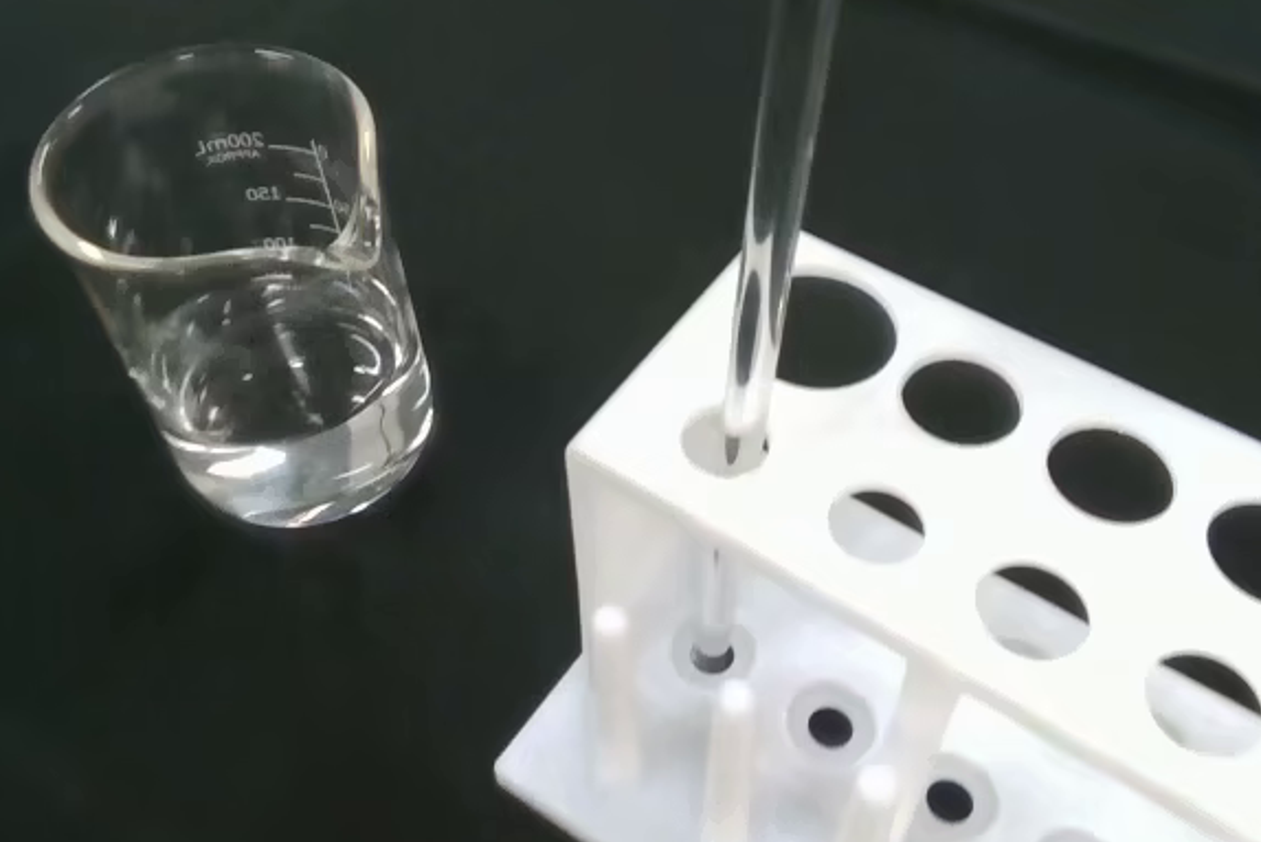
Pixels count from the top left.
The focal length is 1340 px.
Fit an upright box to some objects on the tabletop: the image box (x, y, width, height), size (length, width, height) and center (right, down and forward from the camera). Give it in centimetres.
1. glass beaker: [31, 44, 402, 484], [6.9, 6.4, 10.3], [-8.4, -2.4, 31.0] cm

